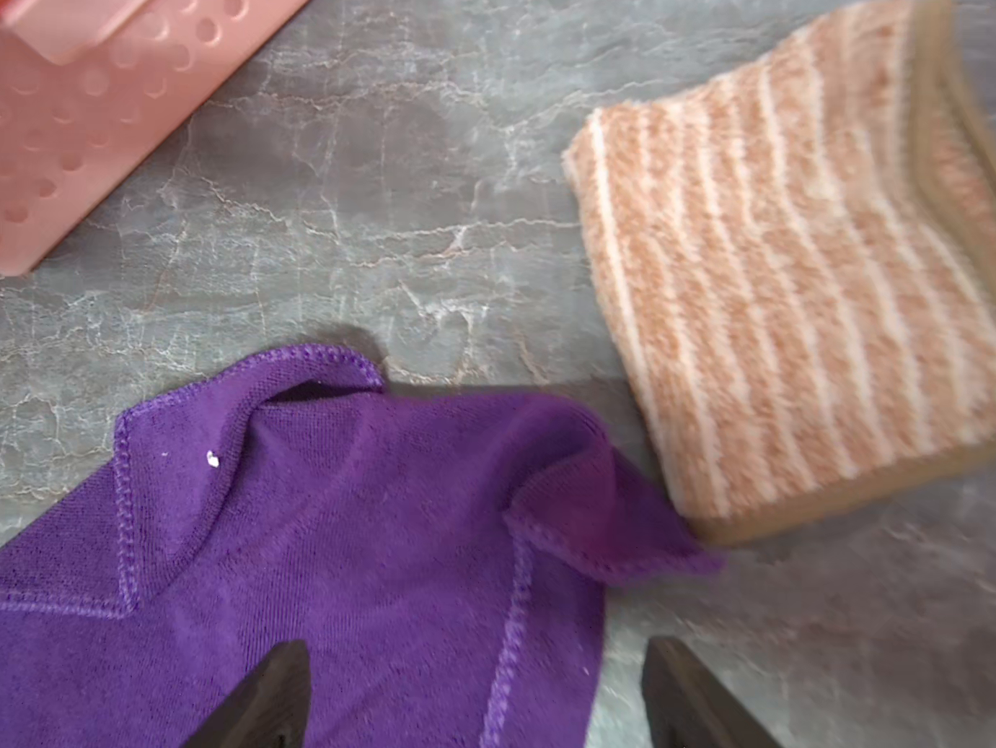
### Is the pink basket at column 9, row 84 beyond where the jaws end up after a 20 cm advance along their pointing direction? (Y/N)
N

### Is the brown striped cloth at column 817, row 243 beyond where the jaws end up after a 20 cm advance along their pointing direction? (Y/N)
N

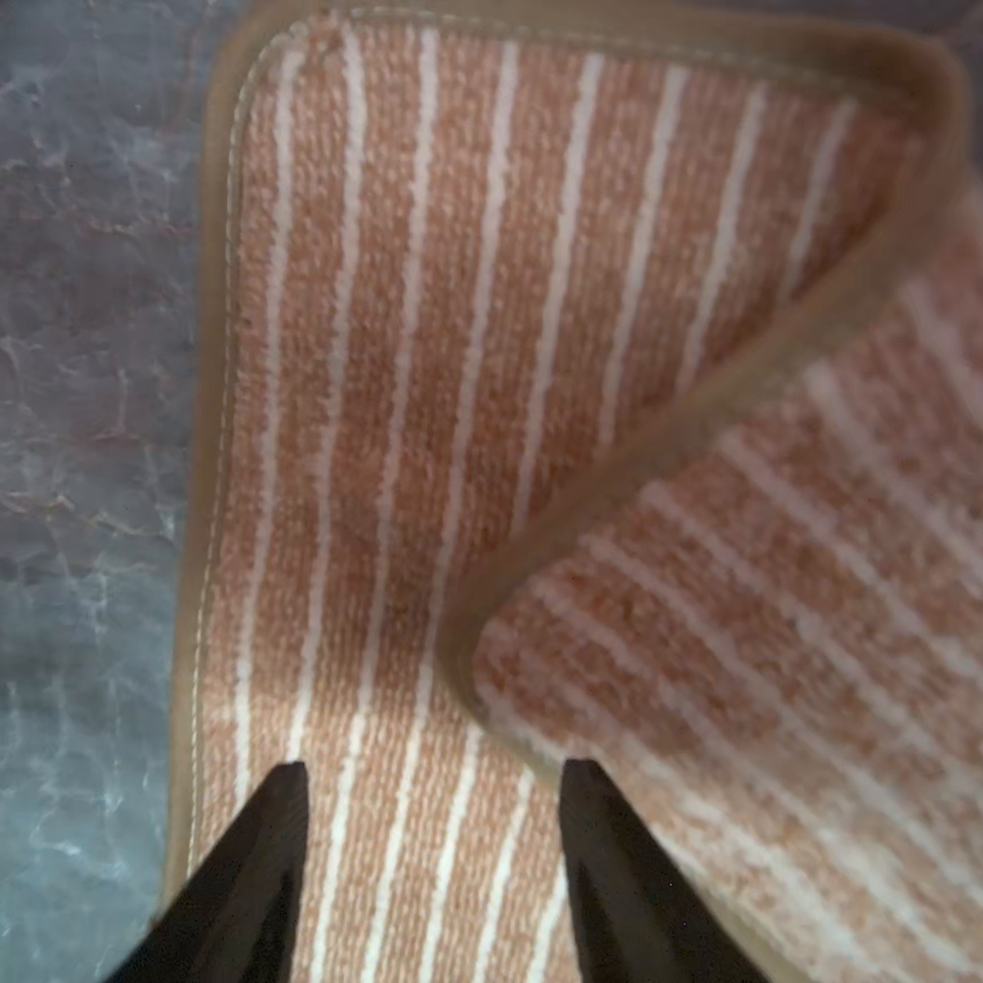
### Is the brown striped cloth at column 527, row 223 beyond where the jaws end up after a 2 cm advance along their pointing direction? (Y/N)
Y

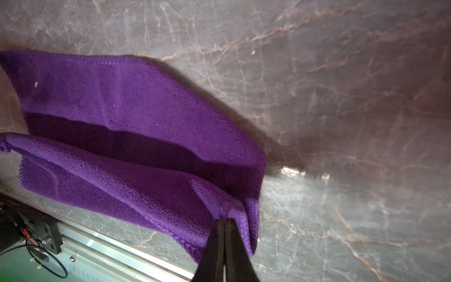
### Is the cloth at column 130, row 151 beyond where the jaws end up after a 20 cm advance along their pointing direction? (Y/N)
N

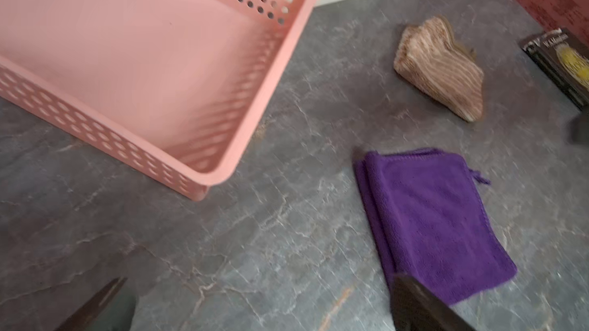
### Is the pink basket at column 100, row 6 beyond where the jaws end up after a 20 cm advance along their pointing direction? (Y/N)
Y

